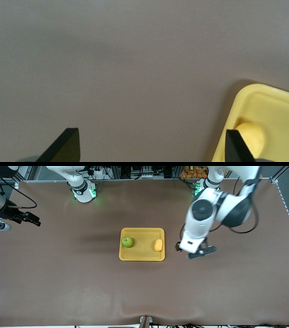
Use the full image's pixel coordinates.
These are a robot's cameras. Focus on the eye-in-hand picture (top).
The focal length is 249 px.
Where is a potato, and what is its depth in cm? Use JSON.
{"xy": [250, 136], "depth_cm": 44.4}
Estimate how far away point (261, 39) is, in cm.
43.0
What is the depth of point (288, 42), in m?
0.42
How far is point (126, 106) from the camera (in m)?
0.49
